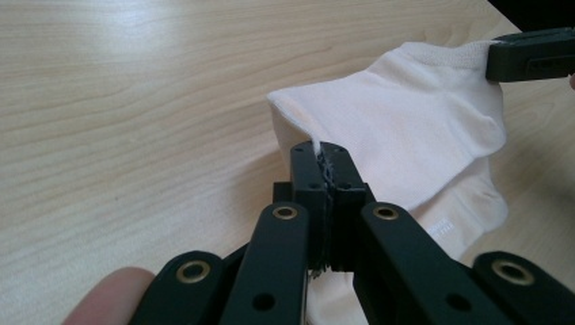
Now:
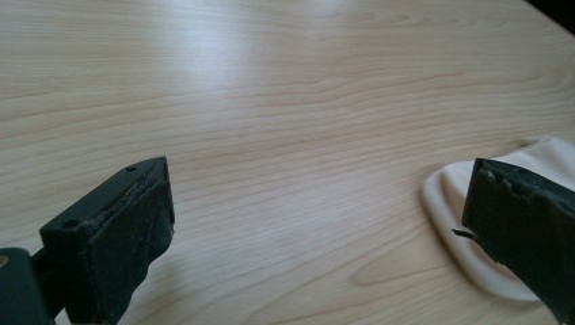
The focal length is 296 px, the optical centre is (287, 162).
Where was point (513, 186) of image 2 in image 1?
on the gripper
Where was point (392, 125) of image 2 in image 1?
[220, 137]
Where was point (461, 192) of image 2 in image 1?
hidden
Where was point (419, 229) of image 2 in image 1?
hidden
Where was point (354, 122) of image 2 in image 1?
[165, 143]
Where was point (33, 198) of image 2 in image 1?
out of view
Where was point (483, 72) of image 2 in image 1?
[359, 42]
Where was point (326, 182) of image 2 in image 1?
[102, 243]
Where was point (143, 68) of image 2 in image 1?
out of view
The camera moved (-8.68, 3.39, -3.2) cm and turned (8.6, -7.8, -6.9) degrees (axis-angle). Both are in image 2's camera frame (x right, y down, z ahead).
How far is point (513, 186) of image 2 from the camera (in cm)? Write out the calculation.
Same point in image 1: it moves with the camera, so can't triangulate
Estimated depth ≈ 7.3 cm
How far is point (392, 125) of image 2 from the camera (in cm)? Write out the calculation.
Same point in image 1: (220, 137)
Lens distortion: small
With the camera's turn undone = (220, 137) rotated by (-8.6, 7.8, 6.9) degrees = (262, 176)
Shift in x = 262 - 392 = -130 px
Pixels from centre = 262 - 287 = -25 px
Depth = (focal length · move right - pixels from centre · move ahead) / shift = (296 · (-8.68) - (-25) · (-3.2)) / (-130) = (-2569.28 - 80) / (-130) = -2649.28 / (-130) = 20.4 cm
